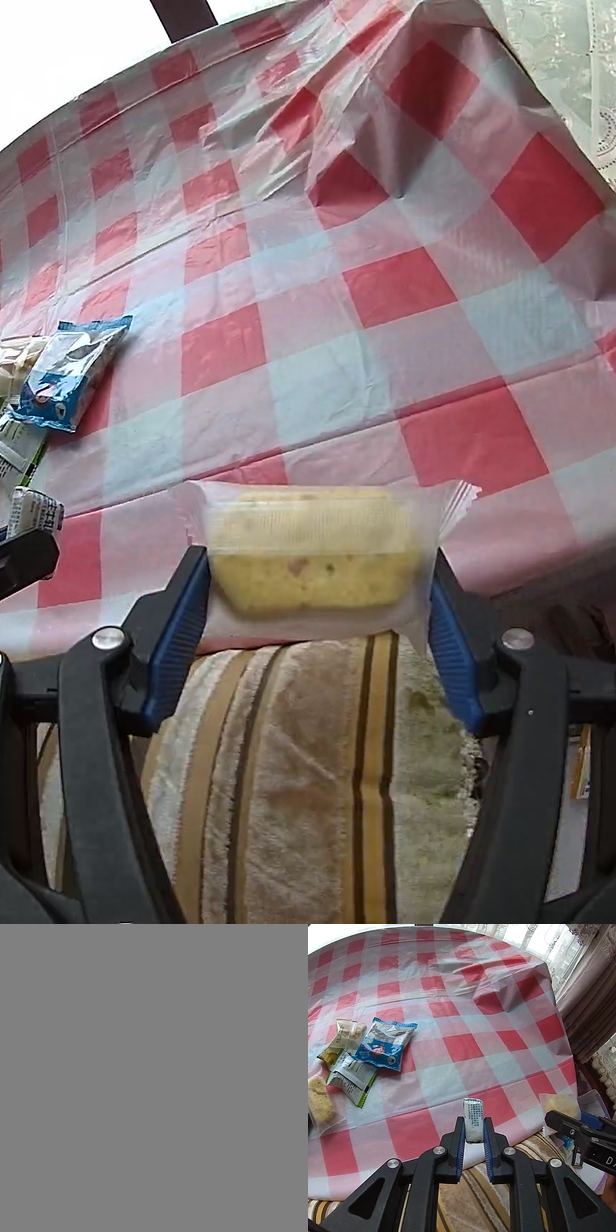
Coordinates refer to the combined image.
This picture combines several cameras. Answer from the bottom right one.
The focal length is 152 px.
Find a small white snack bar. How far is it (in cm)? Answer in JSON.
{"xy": [473, 1120], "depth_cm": 11.1}
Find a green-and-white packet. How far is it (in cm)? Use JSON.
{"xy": [352, 1082], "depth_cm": 15.1}
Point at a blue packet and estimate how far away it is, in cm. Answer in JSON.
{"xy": [384, 1049], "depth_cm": 18.2}
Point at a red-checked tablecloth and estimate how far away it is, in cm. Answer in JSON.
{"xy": [475, 1040], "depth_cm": 26.4}
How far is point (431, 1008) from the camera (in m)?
0.279
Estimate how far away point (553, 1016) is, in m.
0.286
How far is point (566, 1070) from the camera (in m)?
0.295
